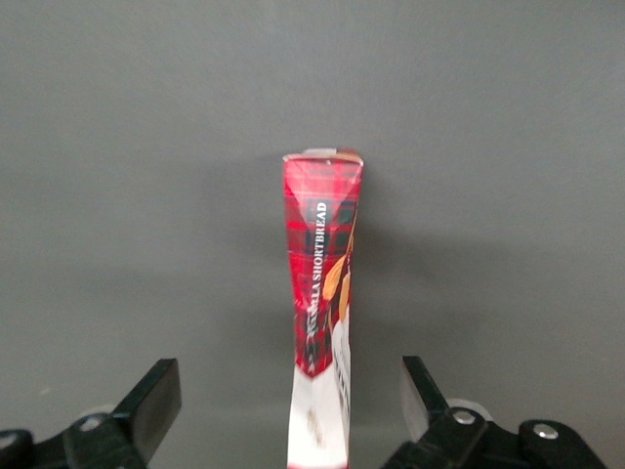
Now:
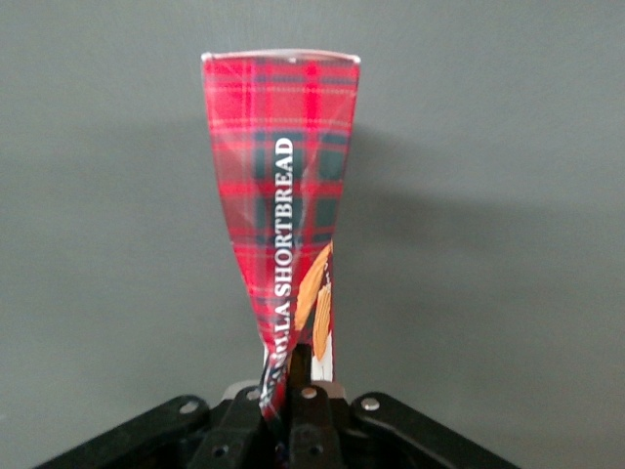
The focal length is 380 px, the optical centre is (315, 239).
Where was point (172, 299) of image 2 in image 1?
[223, 283]
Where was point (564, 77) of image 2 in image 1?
[569, 113]
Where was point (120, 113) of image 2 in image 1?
[199, 118]
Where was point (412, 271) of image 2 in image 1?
[436, 267]
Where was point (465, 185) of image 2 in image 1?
[485, 195]
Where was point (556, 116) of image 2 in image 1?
[561, 143]
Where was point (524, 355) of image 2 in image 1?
[528, 346]
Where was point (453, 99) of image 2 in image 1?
[479, 124]
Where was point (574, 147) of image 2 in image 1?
[575, 169]
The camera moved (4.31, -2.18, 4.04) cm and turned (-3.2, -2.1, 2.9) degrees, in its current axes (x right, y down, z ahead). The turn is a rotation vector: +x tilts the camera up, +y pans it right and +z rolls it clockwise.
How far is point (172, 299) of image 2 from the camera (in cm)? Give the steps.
Match in image 1: (223, 283)
Lens distortion: small
Corrected for the turn = (223, 283) rotated by (3.2, 2.1, -2.9) degrees = (240, 266)
Parallax in x = 240 − 172 = 68 px
Pixels from centre = 240 − 315 = -75 px
Depth = (focal length × move right − pixels from centre × move ahead) / parallax = (380 × 4.31 − (-75) × 4.04) / 68 = (1637.8 − (-303)) / 68 = 1940.8 / 68 = 28.5 cm
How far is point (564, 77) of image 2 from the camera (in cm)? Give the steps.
Match in image 1: (569, 113)
Lens distortion: small
Corrected for the turn = (569, 113) rotated by (3.2, 2.1, -2.9) degrees = (588, 72)
Parallax in x = 588 − 564 = 24 px
Pixels from centre = 588 − 315 = 273 px
Depth = (focal length × move right − pixels from centre × move ahead) / parallax = (380 × 4.31 − 273 × 4.04) / 24 = (1637.8 − 1102.92) / 24 = 534.88 / 24 = 22.3 cm
